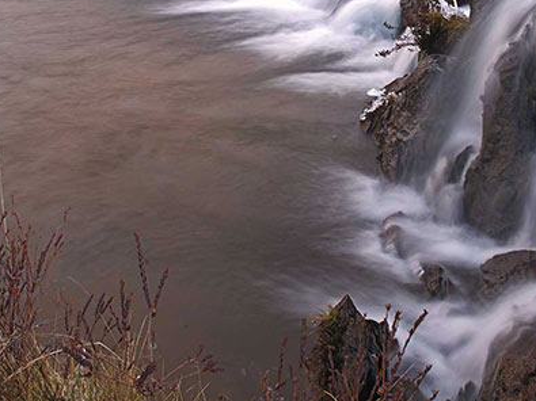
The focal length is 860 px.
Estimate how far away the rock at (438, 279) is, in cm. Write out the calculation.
Edge pixels: (420, 281), (452, 281)
Physical span ≈ 19.5 cm
Span in the image = 452 - 420 = 32 px
Depth = focal length * physical span / span in the image = 860 * 19.5 / 32 = 524.1 cm
